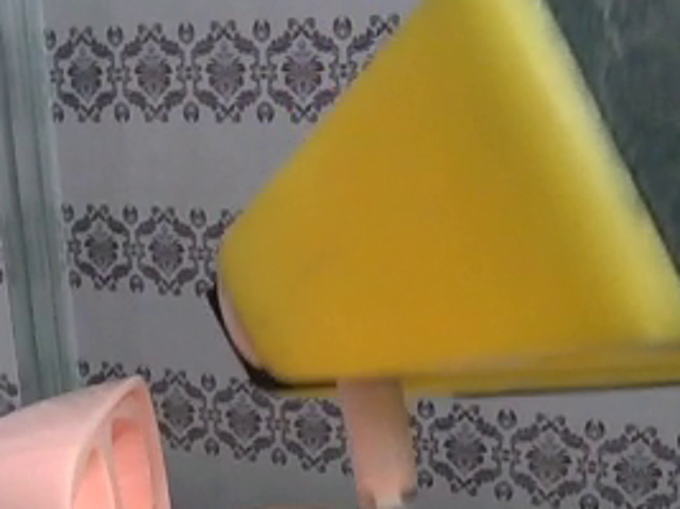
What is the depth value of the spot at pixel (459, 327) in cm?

8.3 centimeters.

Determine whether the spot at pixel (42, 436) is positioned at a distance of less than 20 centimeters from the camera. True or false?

True.

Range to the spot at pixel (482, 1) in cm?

7.9 centimeters.

